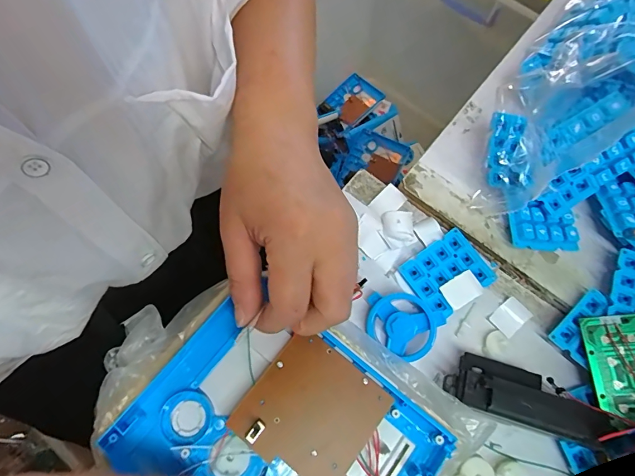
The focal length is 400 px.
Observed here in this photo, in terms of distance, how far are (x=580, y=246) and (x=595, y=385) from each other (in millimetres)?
106

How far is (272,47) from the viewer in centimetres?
26.8

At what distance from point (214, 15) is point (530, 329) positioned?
1.017 feet

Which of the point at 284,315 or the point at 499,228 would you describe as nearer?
the point at 284,315

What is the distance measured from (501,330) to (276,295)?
18.3 centimetres

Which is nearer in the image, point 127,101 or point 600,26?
point 127,101

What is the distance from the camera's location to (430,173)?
0.332 m

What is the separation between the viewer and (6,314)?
22.1 centimetres

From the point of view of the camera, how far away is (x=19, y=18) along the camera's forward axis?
16.5 cm

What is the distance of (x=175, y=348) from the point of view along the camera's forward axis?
0.257 m

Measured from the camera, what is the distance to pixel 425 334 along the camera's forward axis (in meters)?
0.279

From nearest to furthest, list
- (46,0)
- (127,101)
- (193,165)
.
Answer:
(46,0) < (127,101) < (193,165)

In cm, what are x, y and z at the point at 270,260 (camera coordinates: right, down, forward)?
(-2.5, 1.2, 21.2)

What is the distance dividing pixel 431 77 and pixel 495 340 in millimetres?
1052

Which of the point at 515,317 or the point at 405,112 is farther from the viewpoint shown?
the point at 405,112

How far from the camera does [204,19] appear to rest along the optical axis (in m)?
0.252

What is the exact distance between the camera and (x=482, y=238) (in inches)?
12.37

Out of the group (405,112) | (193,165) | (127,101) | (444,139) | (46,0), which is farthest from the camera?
(405,112)

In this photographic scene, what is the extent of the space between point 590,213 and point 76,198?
367 millimetres

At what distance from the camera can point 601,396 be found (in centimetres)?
26.7

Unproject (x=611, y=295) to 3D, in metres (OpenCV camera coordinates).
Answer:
(0.212, 0.042, 0.288)

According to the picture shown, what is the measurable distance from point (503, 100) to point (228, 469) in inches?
13.46

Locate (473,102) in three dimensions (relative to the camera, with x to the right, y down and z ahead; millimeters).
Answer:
(140, -122, 360)
